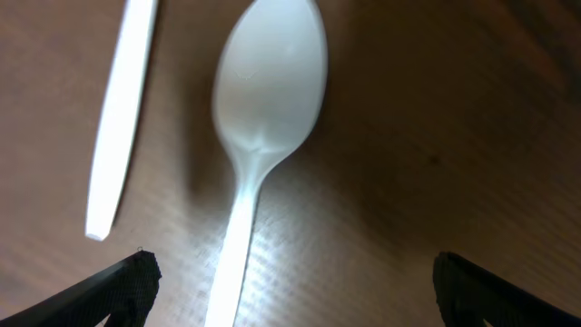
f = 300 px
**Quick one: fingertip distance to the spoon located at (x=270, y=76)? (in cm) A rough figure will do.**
7 cm

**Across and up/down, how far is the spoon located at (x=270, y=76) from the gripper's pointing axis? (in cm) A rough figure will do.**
left by 1 cm and up by 5 cm

